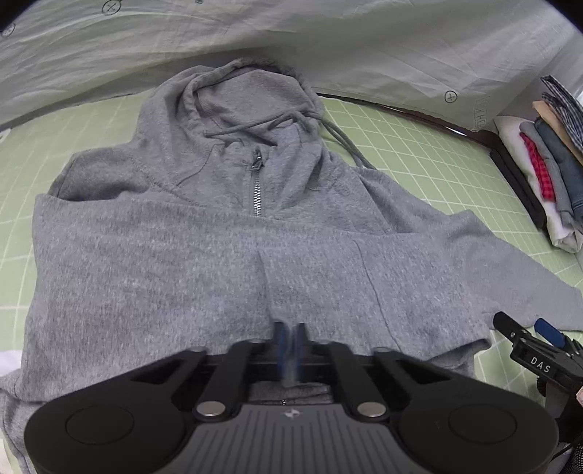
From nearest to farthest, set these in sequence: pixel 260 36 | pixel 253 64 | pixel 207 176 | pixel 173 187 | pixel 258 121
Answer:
pixel 173 187, pixel 207 176, pixel 258 121, pixel 260 36, pixel 253 64

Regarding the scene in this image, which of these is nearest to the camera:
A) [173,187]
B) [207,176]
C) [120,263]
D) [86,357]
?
[86,357]

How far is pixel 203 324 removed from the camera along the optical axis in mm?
146

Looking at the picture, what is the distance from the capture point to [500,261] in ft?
0.933

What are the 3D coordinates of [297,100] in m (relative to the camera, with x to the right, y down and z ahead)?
(0.010, -0.232, 0.333)

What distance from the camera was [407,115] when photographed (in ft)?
1.495

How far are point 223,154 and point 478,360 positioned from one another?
1.010 feet

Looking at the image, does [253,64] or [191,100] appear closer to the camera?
[191,100]

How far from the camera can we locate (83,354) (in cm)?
11.4

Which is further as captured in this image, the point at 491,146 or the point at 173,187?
the point at 491,146

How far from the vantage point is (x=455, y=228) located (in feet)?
0.874

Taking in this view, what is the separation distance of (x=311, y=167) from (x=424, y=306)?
151 millimetres

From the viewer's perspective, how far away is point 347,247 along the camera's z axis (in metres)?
0.201

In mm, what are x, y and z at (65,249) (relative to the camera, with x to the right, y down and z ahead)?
(-156, -11, 141)

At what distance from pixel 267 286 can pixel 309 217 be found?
3.32 inches

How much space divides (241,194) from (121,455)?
207mm

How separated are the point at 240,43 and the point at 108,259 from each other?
0.339 meters

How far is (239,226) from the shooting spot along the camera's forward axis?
19.5cm

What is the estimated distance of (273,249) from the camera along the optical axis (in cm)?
18.6

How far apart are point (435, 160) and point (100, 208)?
454mm

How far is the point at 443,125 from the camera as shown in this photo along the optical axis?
1.600ft

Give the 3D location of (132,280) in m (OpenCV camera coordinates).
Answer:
(-0.097, 0.010, 0.148)
